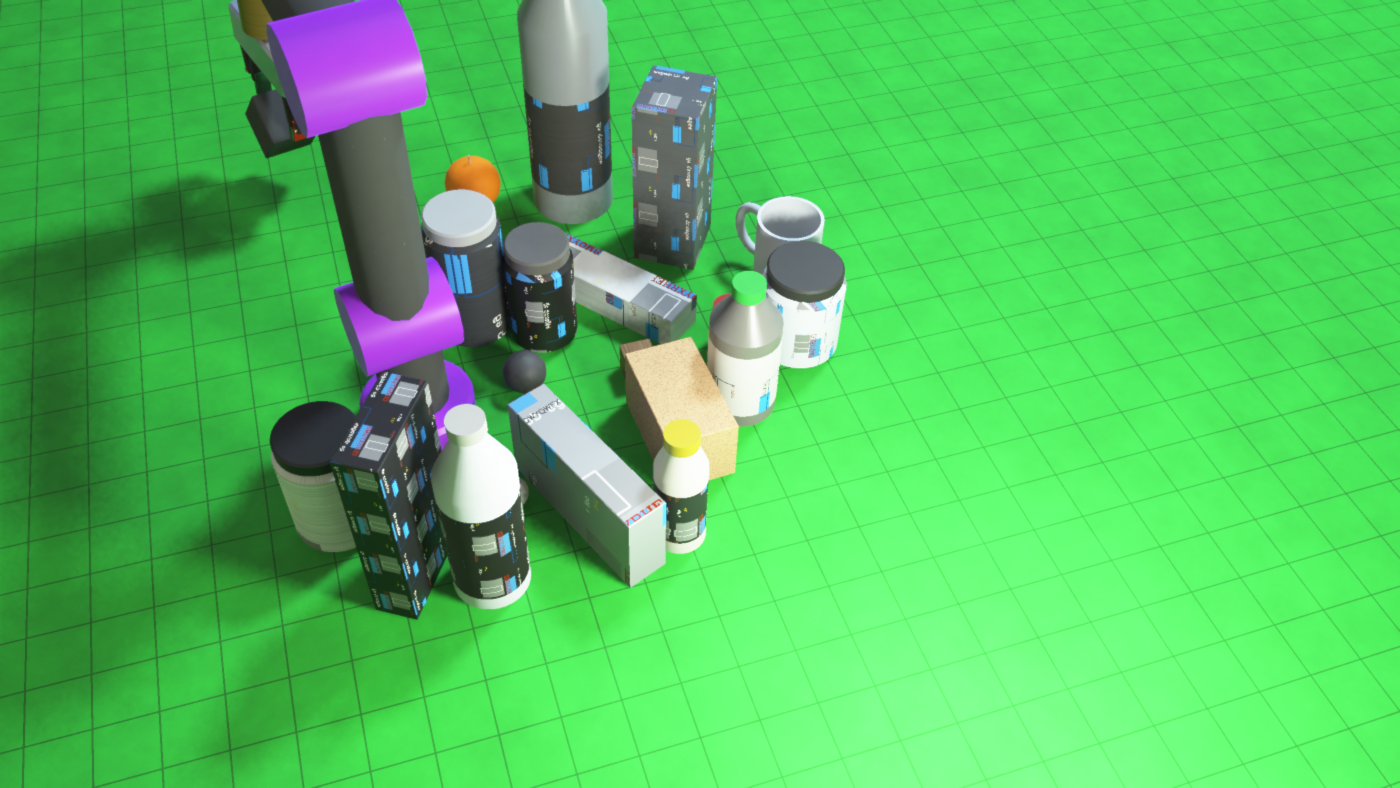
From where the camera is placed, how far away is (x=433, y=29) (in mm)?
1610

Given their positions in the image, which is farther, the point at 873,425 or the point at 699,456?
the point at 873,425

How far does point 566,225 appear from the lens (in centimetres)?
136.6

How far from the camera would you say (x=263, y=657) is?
1.009 metres

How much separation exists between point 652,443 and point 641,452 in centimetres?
2.6

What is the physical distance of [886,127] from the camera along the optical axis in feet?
4.918

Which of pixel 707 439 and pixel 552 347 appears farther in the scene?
pixel 552 347

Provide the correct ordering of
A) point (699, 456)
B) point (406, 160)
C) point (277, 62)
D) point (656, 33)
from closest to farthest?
point (277, 62)
point (406, 160)
point (699, 456)
point (656, 33)

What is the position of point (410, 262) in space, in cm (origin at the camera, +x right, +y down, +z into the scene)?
(-23.1, -10.5, 99.9)

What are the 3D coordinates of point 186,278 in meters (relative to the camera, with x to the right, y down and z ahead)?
(-0.532, -0.120, 1.295)

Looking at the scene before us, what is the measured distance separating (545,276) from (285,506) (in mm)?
311

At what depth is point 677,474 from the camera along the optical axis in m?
1.010

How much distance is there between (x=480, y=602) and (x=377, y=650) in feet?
0.295

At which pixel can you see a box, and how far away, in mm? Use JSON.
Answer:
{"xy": [673, 165], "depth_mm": 1227}

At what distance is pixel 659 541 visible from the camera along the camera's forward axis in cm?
104.5

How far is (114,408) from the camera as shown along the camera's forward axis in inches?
46.33

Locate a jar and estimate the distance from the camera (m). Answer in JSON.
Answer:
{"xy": [540, 287], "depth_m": 1.166}

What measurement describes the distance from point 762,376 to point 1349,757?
56.5cm

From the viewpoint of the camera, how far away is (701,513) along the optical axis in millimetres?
1056
